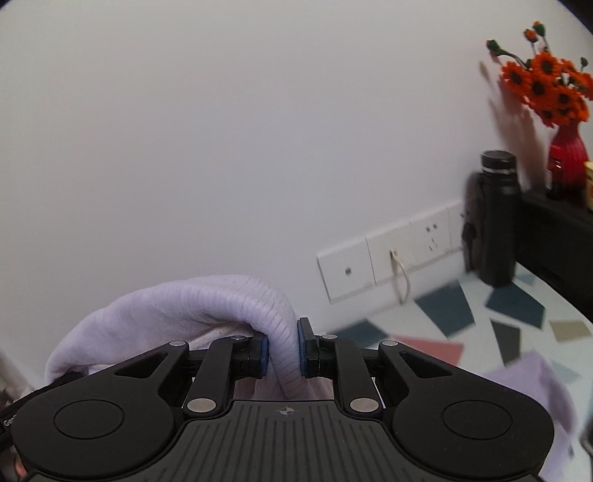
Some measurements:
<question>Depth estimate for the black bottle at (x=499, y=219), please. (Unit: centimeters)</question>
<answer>The black bottle at (x=499, y=219) sits about 37.0 cm away.</answer>
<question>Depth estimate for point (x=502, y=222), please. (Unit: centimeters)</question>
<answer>Point (x=502, y=222) sits about 36.8 cm away.</answer>
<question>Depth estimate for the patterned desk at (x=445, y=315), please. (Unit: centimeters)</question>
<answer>The patterned desk at (x=445, y=315) sits about 42.8 cm away.</answer>
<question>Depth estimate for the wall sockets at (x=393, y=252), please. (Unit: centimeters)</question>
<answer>The wall sockets at (x=393, y=252) sits about 45.2 cm away.</answer>
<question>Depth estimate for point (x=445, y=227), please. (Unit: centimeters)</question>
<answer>Point (x=445, y=227) sits about 45.0 cm away.</answer>
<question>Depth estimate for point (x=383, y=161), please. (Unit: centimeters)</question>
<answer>Point (x=383, y=161) sits about 39.7 cm away.</answer>
